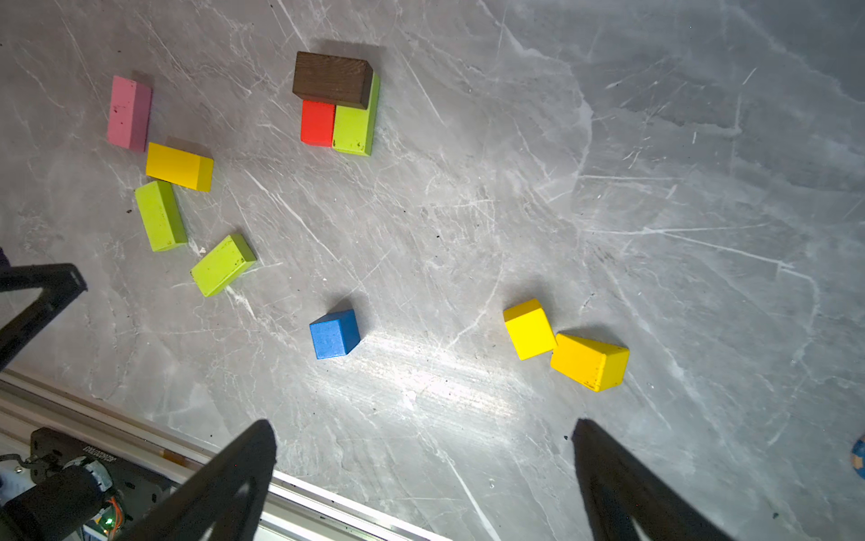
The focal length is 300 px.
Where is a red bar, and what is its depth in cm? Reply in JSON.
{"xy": [319, 122], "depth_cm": 25.6}
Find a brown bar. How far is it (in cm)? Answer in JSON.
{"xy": [332, 79], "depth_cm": 23.4}
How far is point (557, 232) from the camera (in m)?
0.24
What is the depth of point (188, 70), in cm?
29.3
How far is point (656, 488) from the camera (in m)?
0.07
